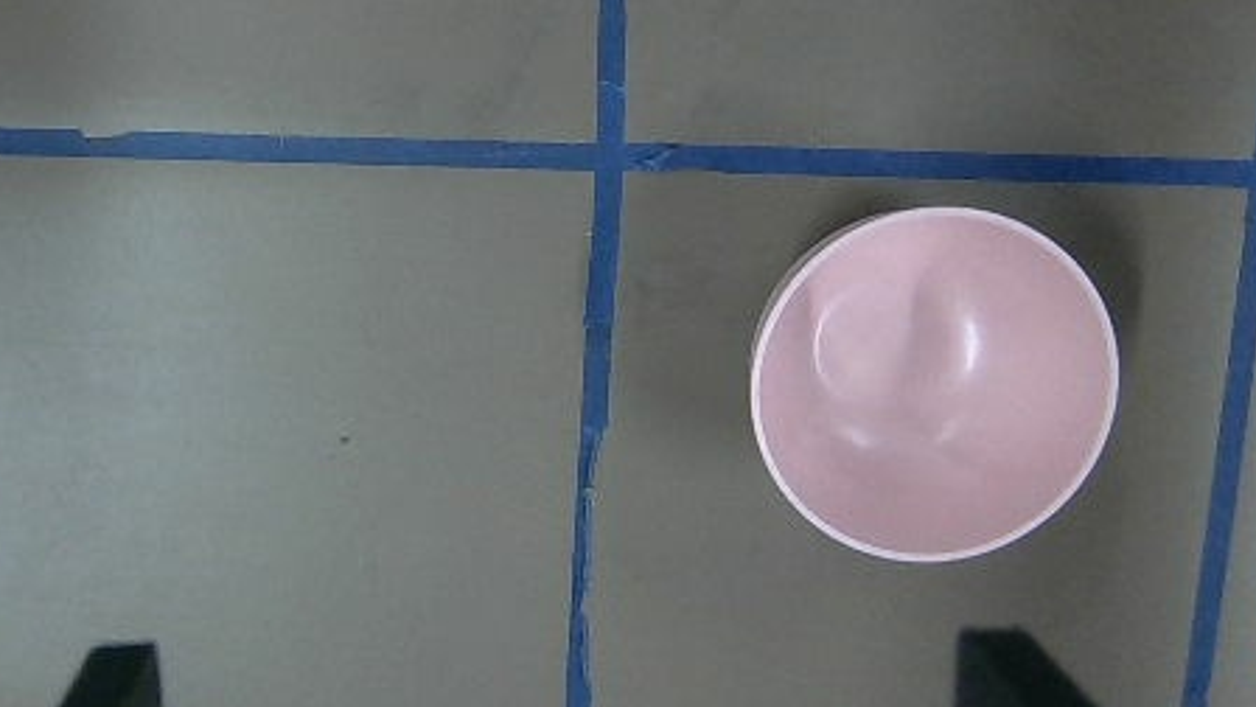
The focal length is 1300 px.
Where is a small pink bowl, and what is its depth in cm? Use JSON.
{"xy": [932, 382], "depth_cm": 47.5}
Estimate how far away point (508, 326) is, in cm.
47.4
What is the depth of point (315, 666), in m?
0.50
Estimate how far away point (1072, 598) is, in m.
0.49
